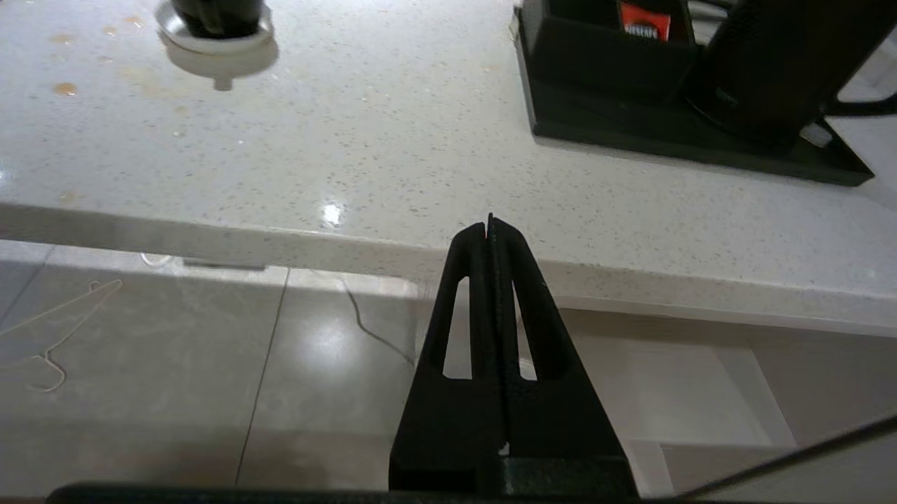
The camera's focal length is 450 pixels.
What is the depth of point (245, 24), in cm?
40.2
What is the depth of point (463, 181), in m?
0.354
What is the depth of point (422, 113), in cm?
39.5
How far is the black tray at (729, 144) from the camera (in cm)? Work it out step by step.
Real size ≈ 35.9 cm
Edge pixels: (521, 76), (855, 186)
Size in the image = √((855 − 521)² + (186 − 76)²) = 352 px
Depth = focal length × real size / size in the image = 450 × 35.9 / 352 = 45.9 cm
